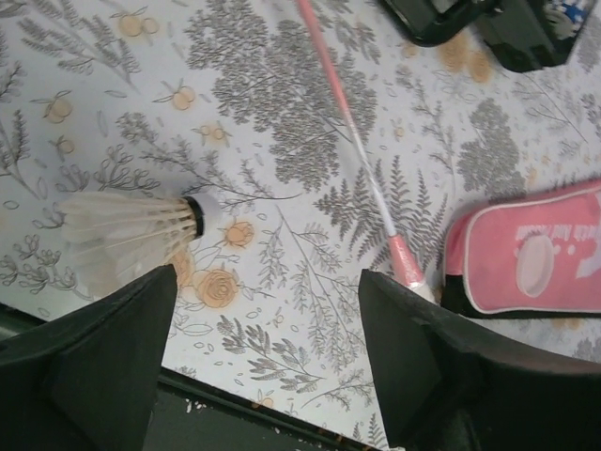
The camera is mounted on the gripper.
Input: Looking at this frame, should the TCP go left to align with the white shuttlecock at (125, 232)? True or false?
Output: true
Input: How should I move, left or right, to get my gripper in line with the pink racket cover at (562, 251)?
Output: right
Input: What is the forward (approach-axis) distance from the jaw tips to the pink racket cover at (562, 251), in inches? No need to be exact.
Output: 7 inches
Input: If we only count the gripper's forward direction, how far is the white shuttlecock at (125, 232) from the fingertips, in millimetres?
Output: 42 millimetres
